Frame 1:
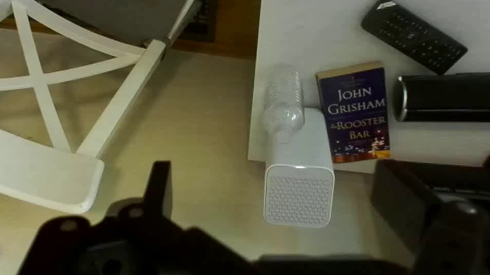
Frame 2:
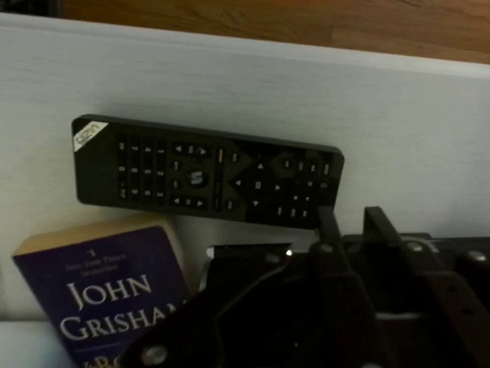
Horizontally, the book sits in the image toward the left.
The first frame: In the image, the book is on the right.
